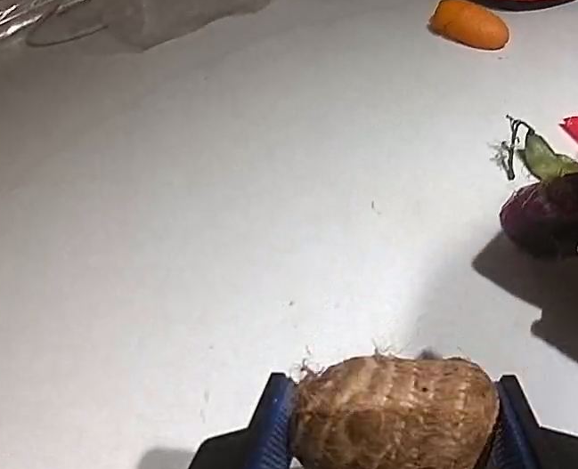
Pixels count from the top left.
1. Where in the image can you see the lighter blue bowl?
Not in view.
